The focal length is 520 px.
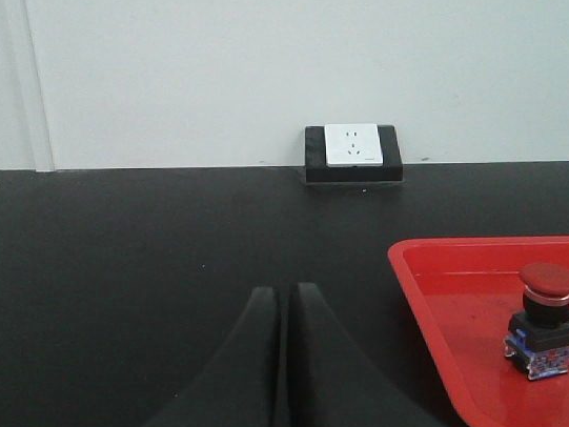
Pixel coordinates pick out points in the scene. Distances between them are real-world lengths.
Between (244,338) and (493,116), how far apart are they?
849mm

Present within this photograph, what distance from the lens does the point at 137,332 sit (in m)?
0.448

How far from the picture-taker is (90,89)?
0.833m

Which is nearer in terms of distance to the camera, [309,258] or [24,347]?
[24,347]

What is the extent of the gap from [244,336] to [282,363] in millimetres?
319

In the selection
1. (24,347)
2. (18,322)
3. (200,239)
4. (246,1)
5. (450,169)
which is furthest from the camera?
(450,169)

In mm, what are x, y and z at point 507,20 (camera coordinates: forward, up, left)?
(786, 295, -340)

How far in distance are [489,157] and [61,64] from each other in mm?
712

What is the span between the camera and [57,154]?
0.876m

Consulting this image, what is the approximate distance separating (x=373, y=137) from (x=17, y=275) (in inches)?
20.94

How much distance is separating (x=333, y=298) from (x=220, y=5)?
51.2 cm

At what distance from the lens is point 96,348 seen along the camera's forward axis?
16.85 inches

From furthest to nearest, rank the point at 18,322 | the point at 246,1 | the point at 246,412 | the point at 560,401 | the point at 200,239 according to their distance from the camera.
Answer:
the point at 246,1 → the point at 200,239 → the point at 18,322 → the point at 560,401 → the point at 246,412

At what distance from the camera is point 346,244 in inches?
23.44

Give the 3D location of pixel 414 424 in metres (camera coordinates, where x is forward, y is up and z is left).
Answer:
(0.068, -0.027, -0.017)

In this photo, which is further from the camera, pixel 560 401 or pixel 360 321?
pixel 360 321

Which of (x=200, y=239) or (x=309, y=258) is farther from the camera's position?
(x=200, y=239)

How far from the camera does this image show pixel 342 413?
7.1 cm

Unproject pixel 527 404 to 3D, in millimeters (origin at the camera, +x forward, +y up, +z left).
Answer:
(356, -127, -162)

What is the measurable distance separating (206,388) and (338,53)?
787 millimetres

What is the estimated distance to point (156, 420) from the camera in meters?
0.070

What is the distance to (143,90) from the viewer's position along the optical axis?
834 mm

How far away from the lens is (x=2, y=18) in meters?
0.789
